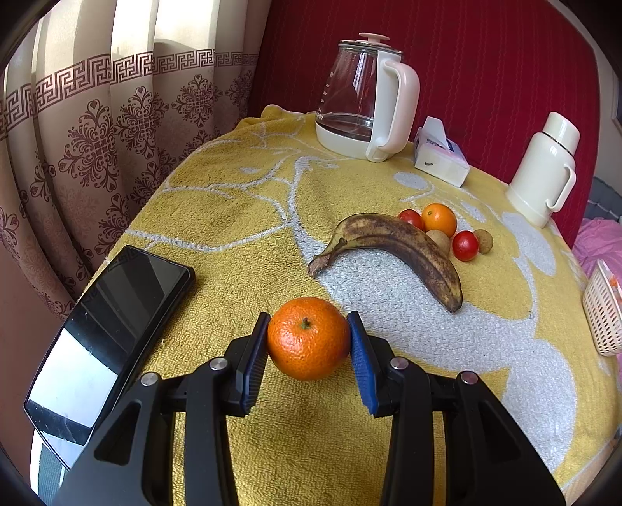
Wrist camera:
If someone denied that the tangerine at (308,338) is nearer the camera than the browned banana, would they be wrong or right?
wrong
Tapping the dark phone on its left side as the camera sees it: will that move the dark phone away from the browned banana?
no
If the browned banana and the dark phone got mixed up and traded places, where would the dark phone sit relative to the browned banana afterward, left or right?
right
If the items were numbered upward starting from the bottom of the picture, which of the dark phone or the browned banana gets the larger number?
the browned banana
Judging sizes from this photo as if everything were the same distance away, would you underestimate or overestimate the size of the browned banana relative to the tangerine at (308,338)?
underestimate
